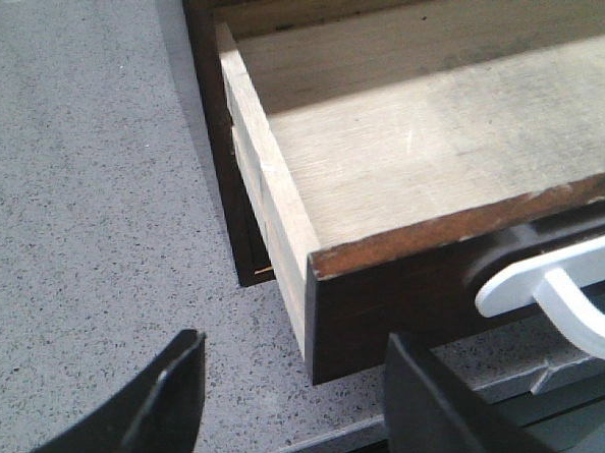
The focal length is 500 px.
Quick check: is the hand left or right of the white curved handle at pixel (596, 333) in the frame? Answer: Left
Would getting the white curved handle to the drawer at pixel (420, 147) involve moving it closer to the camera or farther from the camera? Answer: Farther
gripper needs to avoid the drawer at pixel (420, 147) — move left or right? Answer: Left
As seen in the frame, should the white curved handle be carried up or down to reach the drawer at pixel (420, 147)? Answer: Up
